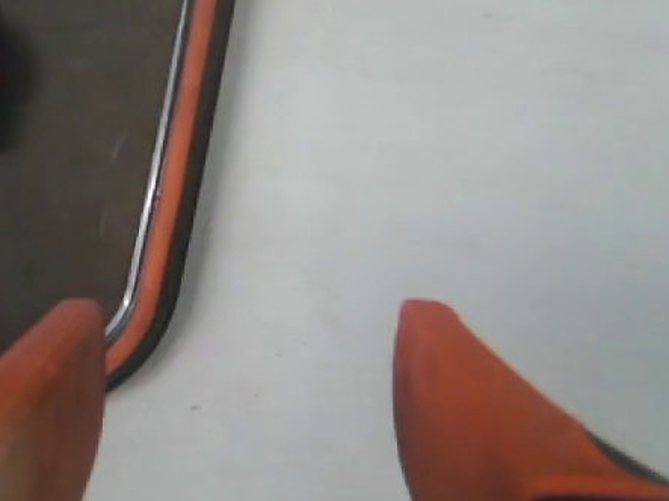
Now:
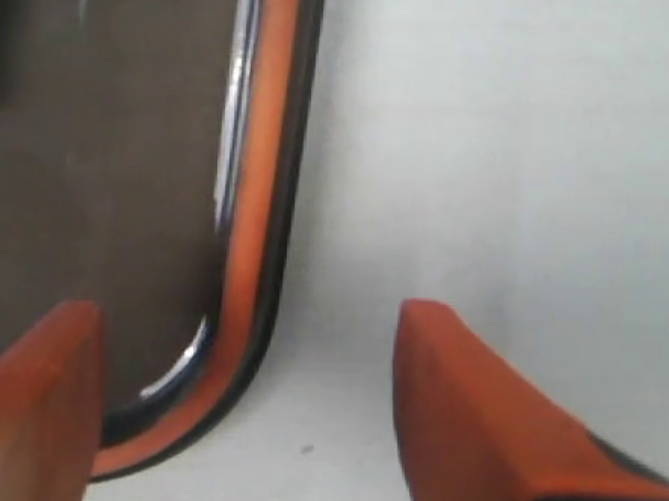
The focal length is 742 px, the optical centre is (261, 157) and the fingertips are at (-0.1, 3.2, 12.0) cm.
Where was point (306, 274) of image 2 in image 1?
[202, 275]
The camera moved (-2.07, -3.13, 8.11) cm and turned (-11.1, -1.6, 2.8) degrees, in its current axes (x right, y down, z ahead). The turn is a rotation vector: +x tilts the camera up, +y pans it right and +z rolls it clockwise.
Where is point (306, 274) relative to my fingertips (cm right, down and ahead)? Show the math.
Match in image 1: (202, 275)
Lens distortion: small
Without the rotation = (202, 275) rotated by (11.1, 1.6, -2.8) degrees = (226, 132)
Shift in y = 132 - 274 = -142 px
Pixels from centre = 132 - 157 = -25 px
Depth = (focal length × move down - pixels from centre × move ahead) / shift = (742 × (-3.13) - (-25) × 8.11) / (-142) = (-2322.46 - (-202.75)) / (-142) = -2119.71 / (-142) = 14.9 cm
Right of the camera = (x - centre x) × depth / focal length = (306 - 261) × 14.9 / 742 = 0.9 cm
Down from the camera = (y - centre y) × depth / focal length = (274 - 157) × 14.9 / 742 = 2.3 cm
Offset = (right, down, depth) - fingertips = (0.9, 2.3, 14.9) - (-0.1, 3.2, 12.0) = (1.0, -0.9, 2.9) cm
Between the fingers? no
